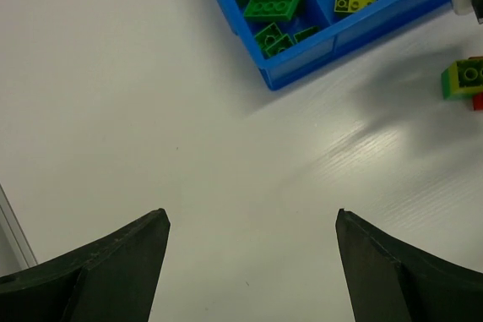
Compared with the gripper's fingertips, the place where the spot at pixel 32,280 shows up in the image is lower.
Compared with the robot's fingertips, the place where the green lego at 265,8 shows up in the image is higher.
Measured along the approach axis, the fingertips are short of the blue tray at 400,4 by 27.1cm.
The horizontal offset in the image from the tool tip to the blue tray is 14.9cm right.
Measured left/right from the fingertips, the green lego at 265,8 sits 0.9cm right.
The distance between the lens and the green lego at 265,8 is 38.4cm.
